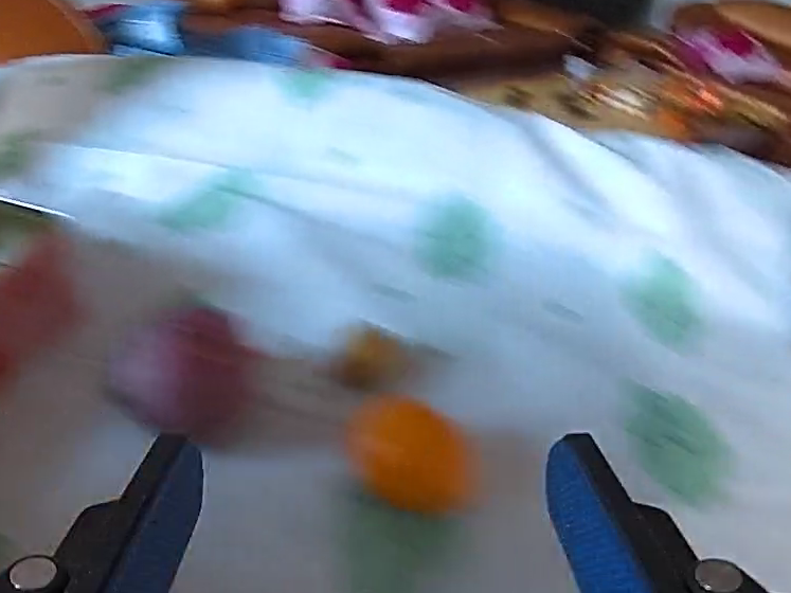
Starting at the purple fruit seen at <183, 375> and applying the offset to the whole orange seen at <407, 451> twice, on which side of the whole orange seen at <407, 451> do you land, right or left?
right
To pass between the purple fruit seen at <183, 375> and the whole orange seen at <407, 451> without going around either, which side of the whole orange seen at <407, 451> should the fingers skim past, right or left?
left
